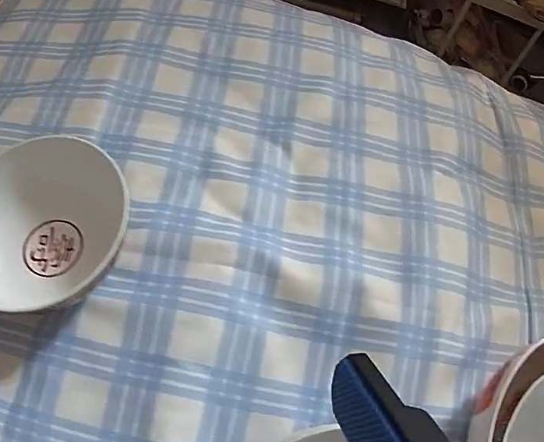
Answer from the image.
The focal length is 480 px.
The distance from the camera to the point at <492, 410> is 243 mm.
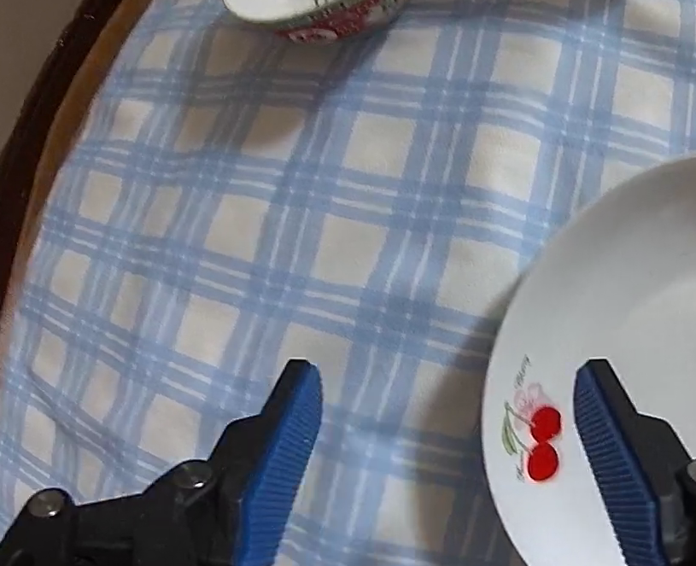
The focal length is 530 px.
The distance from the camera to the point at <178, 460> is 219 mm.
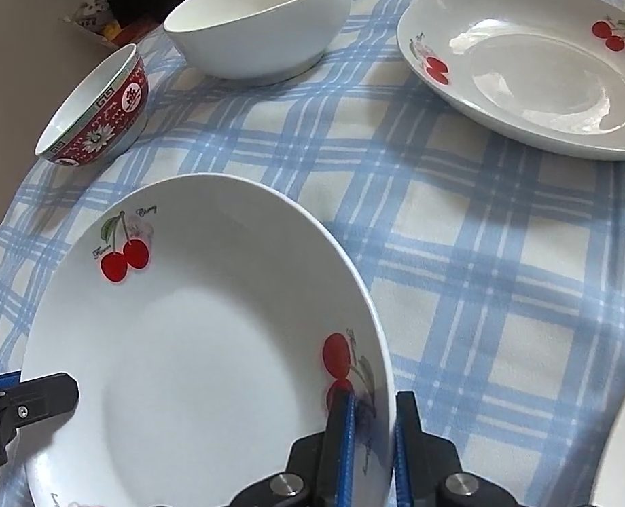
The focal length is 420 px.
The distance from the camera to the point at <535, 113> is 201 mm.
